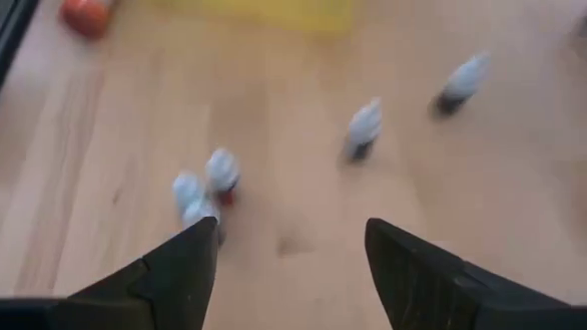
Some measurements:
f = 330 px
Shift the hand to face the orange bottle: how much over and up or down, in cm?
left by 17 and up by 9
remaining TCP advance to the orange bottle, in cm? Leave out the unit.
22
